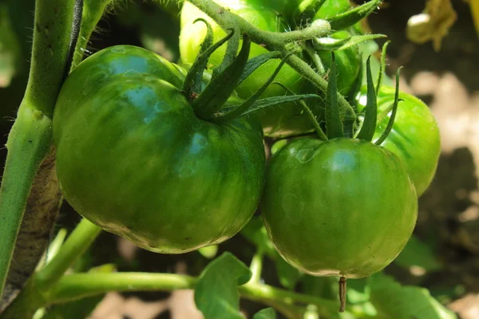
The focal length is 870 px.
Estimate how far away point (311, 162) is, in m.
0.327
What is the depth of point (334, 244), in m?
0.322
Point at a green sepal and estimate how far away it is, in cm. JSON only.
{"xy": [275, 102], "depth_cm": 31.4}
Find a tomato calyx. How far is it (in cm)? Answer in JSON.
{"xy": [231, 79], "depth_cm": 29.9}
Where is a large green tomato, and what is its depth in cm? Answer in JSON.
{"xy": [152, 155], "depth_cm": 30.3}
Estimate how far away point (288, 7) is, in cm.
39.6
